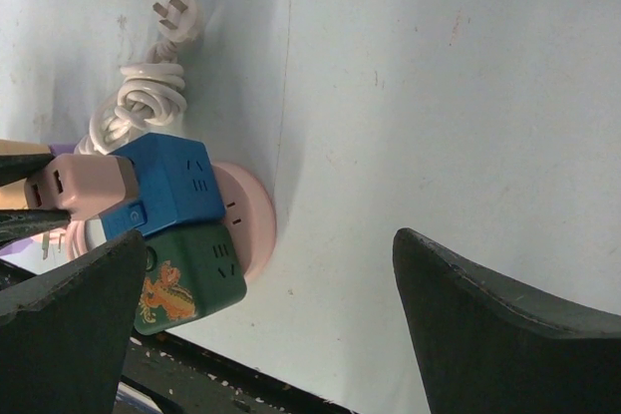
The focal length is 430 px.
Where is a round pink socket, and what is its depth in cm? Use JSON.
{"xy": [249, 210], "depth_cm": 30.5}
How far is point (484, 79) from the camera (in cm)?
25.5
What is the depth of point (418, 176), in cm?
27.6
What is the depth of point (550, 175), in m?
0.242
